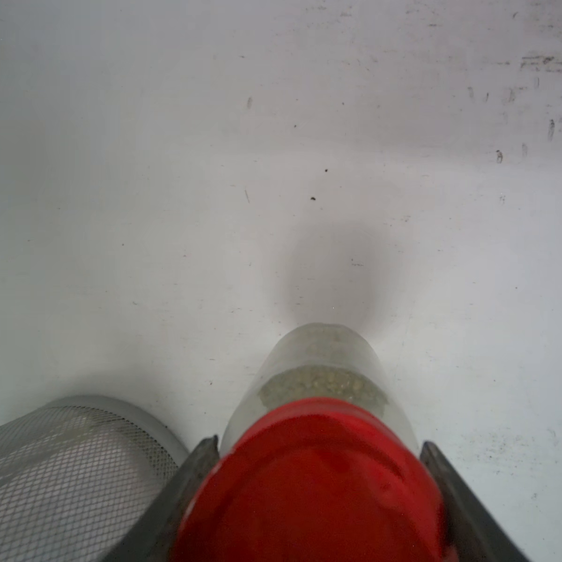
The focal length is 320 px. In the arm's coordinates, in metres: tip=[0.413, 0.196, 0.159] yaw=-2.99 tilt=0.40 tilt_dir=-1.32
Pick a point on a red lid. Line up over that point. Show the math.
Red lid: pixel (251, 516)
Spot straight below the gripper: (328, 335)
Offset right in the picture: about -0.013 m
Offset up in the picture: about 0.008 m (measured parallel to the ground, though from here the point appears below the landing spot)
Picture right, in the arm's axes = (cos(yaw), sin(yaw)) = (cos(-2.99), sin(-2.99)) = (-0.989, -0.151)
Picture up, in the arm's axes = (-sin(yaw), cos(yaw)) = (0.151, -0.989)
Move = offset right * picture right + offset up * picture up = -0.013 * (-0.989, -0.151) + 0.008 * (0.151, -0.989) = (0.014, -0.006) m
Goal = tip + move = (0.413, 0.196) + (0.014, -0.006) = (0.427, 0.190) m
Length of the move = sqrt(0.014^2 + (-0.006)^2) = 0.015 m
Lined up before the move (within 0.02 m)? 0.015 < 0.02, so yes
